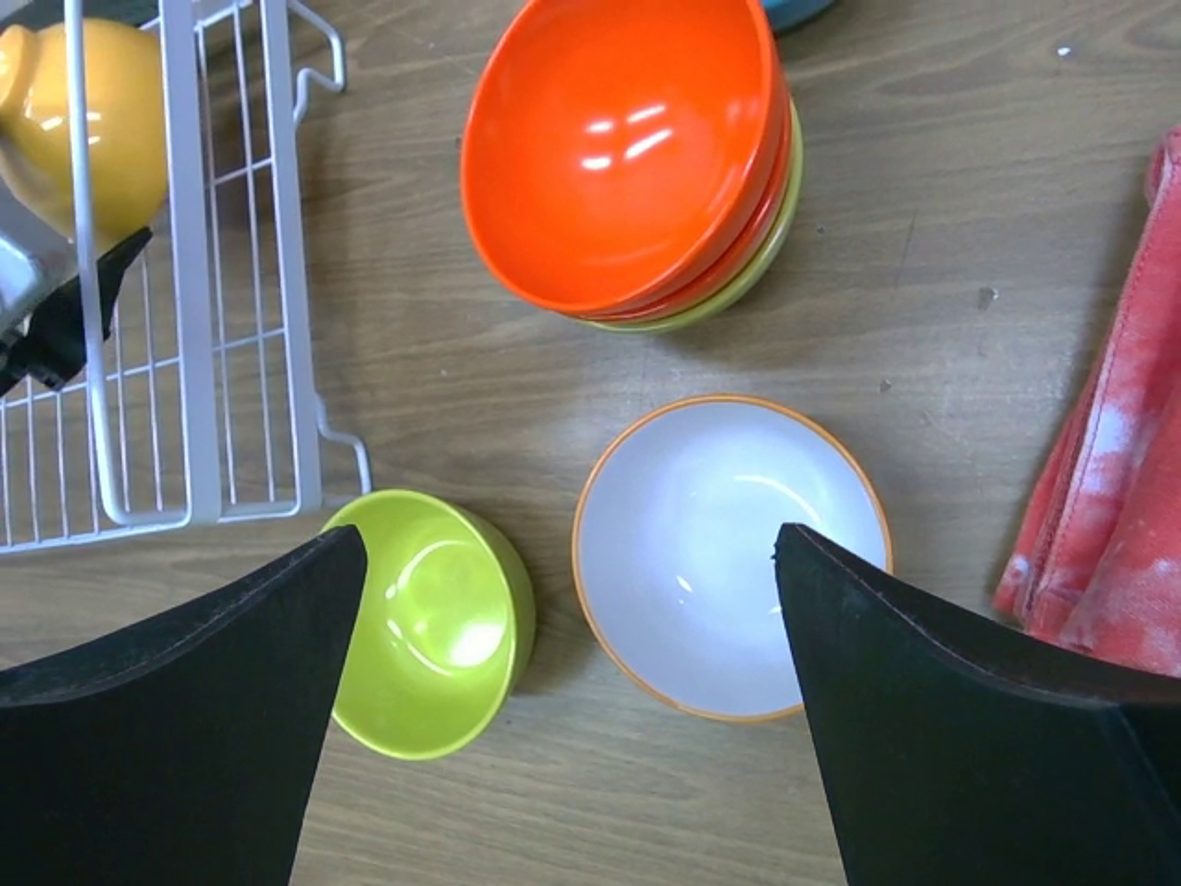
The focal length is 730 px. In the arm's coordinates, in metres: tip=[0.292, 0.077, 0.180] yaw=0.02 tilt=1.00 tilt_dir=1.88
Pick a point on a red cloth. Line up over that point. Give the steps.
Red cloth: at (1093, 576)
Going straight down, the gripper lands at: (739, 519)
Offset right in the picture ≈ 0.112 m
Offset up in the picture ≈ -0.015 m
Picture right, in the arm's axes = (cos(yaw), sin(yaw)) = (cos(0.02), sin(0.02)) = (1.000, 0.020)
Picture up, in the arm's axes = (-sin(yaw), cos(yaw)) = (-0.020, 1.000)
Move = offset right · picture right + offset up · picture up = 0.112 · (1.000, 0.020) + (-0.015) · (-0.020, 1.000) = (0.112, -0.013) m
Goal = tip + move = (0.292, 0.077) + (0.112, -0.013) = (0.404, 0.064) m
Distance to move = √(0.112² + (-0.013)²) = 0.113 m
Already lined up (within 0.02 m)? 0.113 ≥ 0.02, so no
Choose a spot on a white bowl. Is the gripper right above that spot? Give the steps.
White bowl: at (687, 502)
Going straight down, the gripper lands at: (739, 519)
Offset right in the picture ≈ -0.021 m
Offset up in the picture ≈ 0.006 m
Picture right, in the arm's axes = (cos(yaw), sin(yaw)) = (cos(0.02), sin(0.02)) = (1.000, 0.020)
Picture up, in the arm's axes = (-sin(yaw), cos(yaw)) = (-0.020, 1.000)
Move = offset right · picture right + offset up · picture up = -0.021 · (1.000, 0.020) + 0.006 · (-0.020, 1.000) = (-0.021, 0.006) m
Goal = tip + move = (0.292, 0.077) + (-0.021, 0.006) = (0.271, 0.083) m
Distance to move = √((-0.021)² + 0.006²) = 0.022 m
Lined up (within 0.02 m)? 0.022 ≥ 0.02, so no
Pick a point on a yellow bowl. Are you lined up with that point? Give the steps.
Yellow bowl: at (744, 281)
Going straight down, the gripper lands at: (739, 519)
Offset right in the picture ≈ 0.016 m
Offset up in the picture ≈ 0.081 m
Picture right, in the arm's axes = (cos(yaw), sin(yaw)) = (cos(0.02), sin(0.02)) = (1.000, 0.020)
Picture up, in the arm's axes = (-sin(yaw), cos(yaw)) = (-0.020, 1.000)
Move = offset right · picture right + offset up · picture up = 0.016 · (1.000, 0.020) + 0.081 · (-0.020, 1.000) = (0.014, 0.081) m
Goal = tip + move = (0.292, 0.077) + (0.014, 0.081) = (0.306, 0.158) m
Distance to move = √(0.014² + 0.081²) = 0.082 m
Lined up (within 0.02 m)? 0.082 ≥ 0.02, so no
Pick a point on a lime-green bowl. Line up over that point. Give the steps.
Lime-green bowl: at (440, 646)
Going straight down, the gripper lands at: (739, 519)
Offset right in the picture ≈ -0.149 m
Offset up in the picture ≈ -0.062 m
Picture right, in the arm's axes = (cos(yaw), sin(yaw)) = (cos(0.02), sin(0.02)) = (1.000, 0.020)
Picture up, in the arm's axes = (-sin(yaw), cos(yaw)) = (-0.020, 1.000)
Move = offset right · picture right + offset up · picture up = -0.149 · (1.000, 0.020) + (-0.062) · (-0.020, 1.000) = (-0.148, -0.065) m
Goal = tip + move = (0.292, 0.077) + (-0.148, -0.065) = (0.144, 0.012) m
Distance to move = √((-0.148)² + (-0.065)²) = 0.162 m
Already lined up (within 0.02 m)? 0.162 ≥ 0.02, so no
